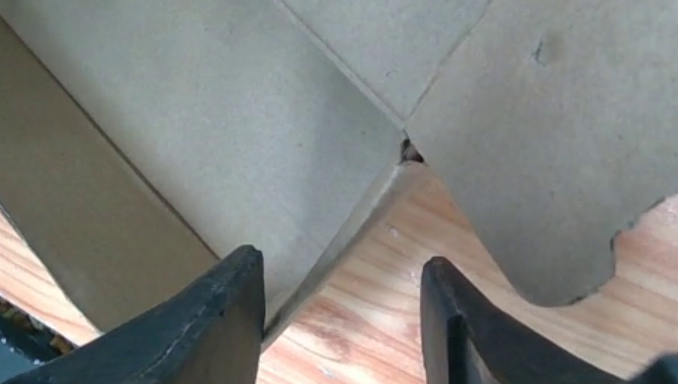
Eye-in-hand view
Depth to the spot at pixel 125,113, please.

Around 214 millimeters.

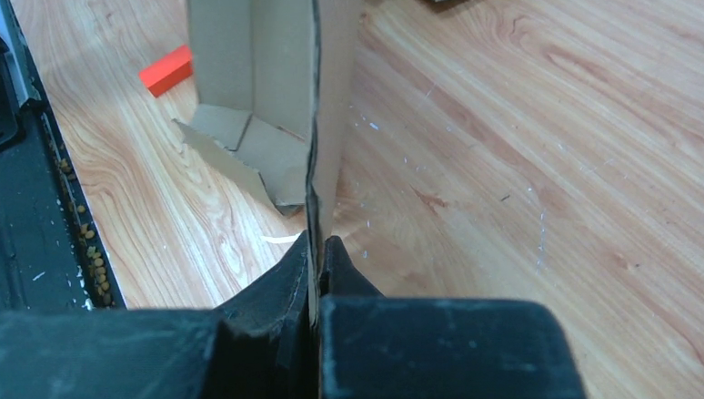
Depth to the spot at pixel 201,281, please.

Around 252 millimeters.

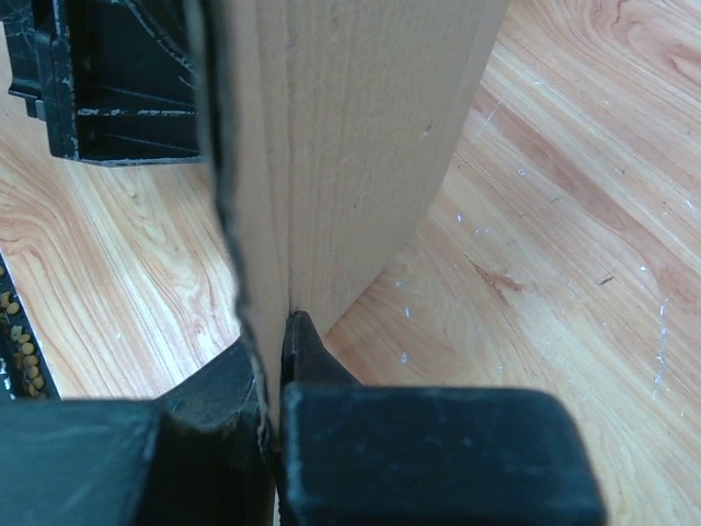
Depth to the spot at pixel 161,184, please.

Around 254 millimeters.

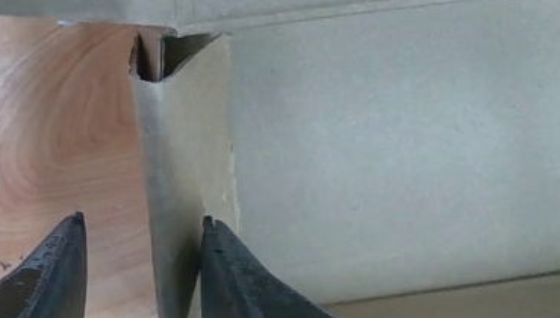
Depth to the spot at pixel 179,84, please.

Around 121 millimeters.

